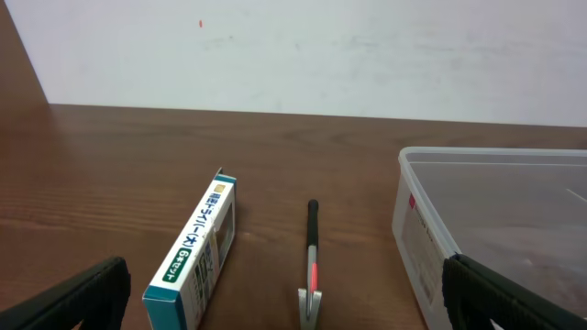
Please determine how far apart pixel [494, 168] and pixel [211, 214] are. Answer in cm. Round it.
About 28cm.
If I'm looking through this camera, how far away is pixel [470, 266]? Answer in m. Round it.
About 0.08m.
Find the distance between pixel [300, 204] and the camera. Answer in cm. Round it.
About 38cm.
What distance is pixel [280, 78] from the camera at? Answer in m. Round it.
About 0.57m.
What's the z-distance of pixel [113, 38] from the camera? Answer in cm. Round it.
About 55cm.
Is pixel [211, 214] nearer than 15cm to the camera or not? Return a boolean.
False
